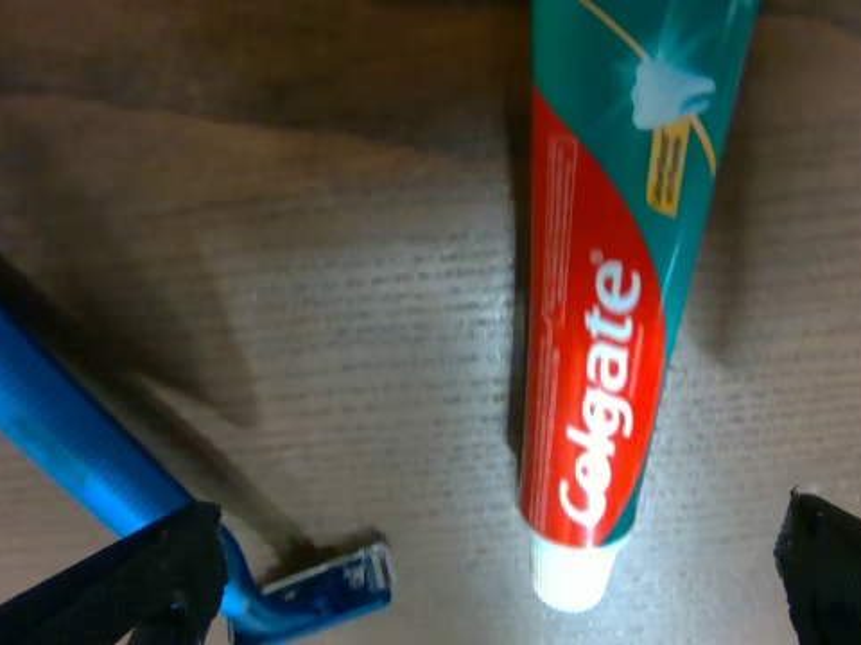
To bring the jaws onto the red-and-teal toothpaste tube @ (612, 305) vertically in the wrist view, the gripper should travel four centimetres up.
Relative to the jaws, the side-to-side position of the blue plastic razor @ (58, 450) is seven centimetres to the left.
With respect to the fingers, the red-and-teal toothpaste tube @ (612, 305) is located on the right.
